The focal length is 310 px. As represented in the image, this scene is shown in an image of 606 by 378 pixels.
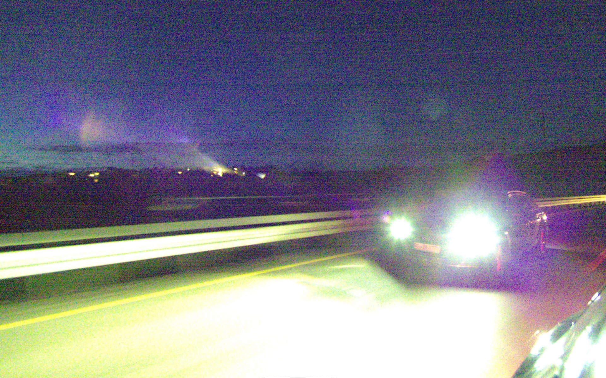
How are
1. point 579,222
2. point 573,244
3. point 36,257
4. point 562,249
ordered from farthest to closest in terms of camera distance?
1. point 579,222
2. point 36,257
3. point 573,244
4. point 562,249

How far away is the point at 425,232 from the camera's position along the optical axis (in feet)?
19.5

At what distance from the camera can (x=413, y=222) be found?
628 centimetres

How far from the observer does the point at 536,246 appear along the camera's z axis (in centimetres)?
715

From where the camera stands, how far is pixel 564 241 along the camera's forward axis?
8664 millimetres

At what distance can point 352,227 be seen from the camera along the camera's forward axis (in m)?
8.01

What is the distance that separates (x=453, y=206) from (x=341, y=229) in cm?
259

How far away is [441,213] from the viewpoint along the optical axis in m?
6.35

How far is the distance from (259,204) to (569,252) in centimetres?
1387

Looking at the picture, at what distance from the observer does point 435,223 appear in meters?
5.76

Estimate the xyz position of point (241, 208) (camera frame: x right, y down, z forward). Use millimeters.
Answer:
(-3448, 1322, 18884)

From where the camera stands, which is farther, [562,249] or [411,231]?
[562,249]

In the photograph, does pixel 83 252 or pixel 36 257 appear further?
pixel 83 252

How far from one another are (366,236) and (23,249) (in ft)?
31.0

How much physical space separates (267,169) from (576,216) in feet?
54.7

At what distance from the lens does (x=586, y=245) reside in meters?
8.01

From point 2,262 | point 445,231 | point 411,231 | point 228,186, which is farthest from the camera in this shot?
point 228,186

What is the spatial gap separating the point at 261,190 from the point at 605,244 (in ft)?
47.7

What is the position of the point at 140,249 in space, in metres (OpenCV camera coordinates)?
(-37.44, 14.60, 74.19)

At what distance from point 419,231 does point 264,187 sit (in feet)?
43.9

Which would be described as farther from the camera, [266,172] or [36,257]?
[266,172]

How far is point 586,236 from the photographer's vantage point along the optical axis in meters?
9.62

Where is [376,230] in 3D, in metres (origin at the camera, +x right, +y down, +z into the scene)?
(2.51, 1.41, 10.16)
